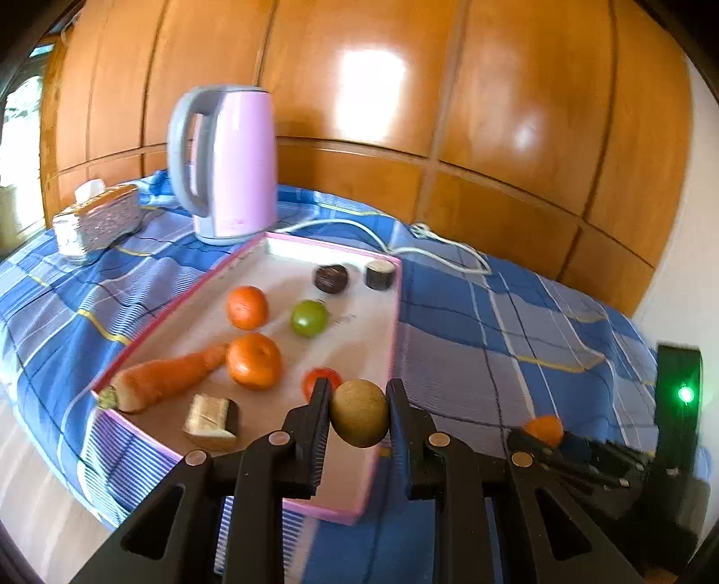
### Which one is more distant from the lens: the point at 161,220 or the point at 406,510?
point at 161,220

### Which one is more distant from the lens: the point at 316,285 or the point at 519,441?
point at 316,285

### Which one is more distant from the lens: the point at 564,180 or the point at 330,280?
point at 564,180

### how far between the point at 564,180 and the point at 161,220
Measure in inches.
33.2

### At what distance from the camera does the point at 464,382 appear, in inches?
9.3

